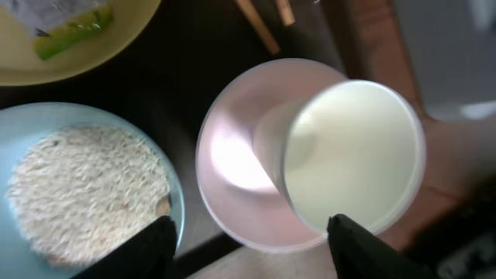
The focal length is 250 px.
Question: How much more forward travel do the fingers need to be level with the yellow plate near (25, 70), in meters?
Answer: 0.076

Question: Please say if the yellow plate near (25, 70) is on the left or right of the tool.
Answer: left

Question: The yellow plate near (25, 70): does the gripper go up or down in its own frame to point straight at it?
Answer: up

